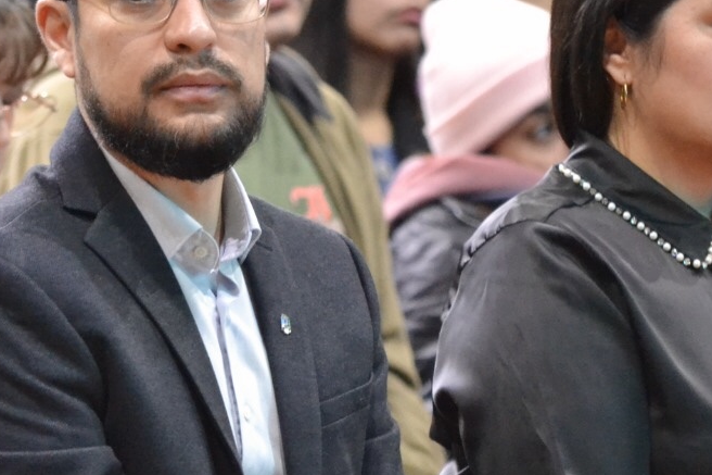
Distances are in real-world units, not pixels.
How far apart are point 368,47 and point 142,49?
174 inches

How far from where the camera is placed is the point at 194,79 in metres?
4.60

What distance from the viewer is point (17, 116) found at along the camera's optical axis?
6.98 meters

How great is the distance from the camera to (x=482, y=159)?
7735 mm

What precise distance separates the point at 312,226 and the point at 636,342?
426mm

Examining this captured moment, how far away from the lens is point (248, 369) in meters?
4.61

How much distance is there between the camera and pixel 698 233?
5.27 meters

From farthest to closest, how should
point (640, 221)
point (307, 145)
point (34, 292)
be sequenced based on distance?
point (307, 145)
point (640, 221)
point (34, 292)

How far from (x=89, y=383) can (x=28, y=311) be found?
10 cm

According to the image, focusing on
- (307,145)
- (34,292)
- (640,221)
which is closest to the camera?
(34,292)

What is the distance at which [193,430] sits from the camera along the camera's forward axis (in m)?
4.38

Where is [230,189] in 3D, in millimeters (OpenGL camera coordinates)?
(-146, 56, -4760)

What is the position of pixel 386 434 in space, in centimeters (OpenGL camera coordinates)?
(4, -23, -485)

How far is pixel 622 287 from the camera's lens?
197 inches

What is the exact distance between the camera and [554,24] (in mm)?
5462

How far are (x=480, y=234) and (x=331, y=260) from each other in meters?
0.41

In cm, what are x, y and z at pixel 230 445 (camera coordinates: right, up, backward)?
(-14, -22, -440)

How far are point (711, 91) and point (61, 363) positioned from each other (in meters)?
1.24

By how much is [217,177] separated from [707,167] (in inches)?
33.8

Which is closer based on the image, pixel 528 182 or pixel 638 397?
pixel 638 397

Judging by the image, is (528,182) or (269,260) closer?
(269,260)

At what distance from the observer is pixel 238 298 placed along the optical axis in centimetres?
467

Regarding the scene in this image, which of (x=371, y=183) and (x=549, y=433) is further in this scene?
(x=371, y=183)
